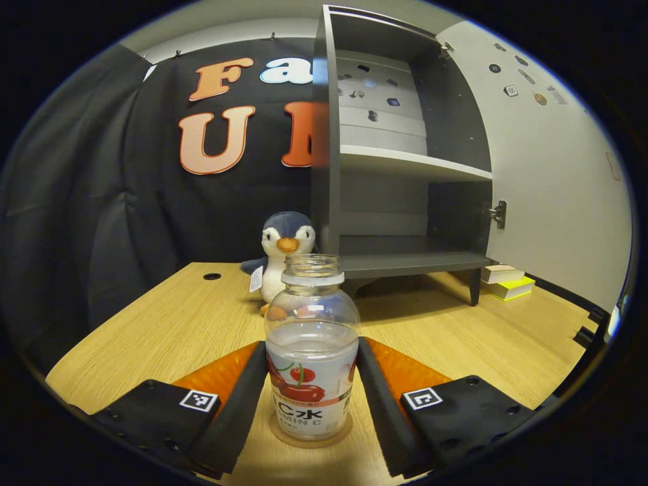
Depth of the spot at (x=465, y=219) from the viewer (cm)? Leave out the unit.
44.1
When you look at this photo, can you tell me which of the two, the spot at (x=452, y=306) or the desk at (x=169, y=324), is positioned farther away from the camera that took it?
spot at (x=452, y=306)
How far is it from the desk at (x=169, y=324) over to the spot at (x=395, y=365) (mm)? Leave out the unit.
416
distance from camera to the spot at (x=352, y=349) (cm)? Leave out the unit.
12.0
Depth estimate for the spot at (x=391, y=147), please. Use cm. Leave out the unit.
57.5
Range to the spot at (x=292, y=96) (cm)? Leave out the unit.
65.5
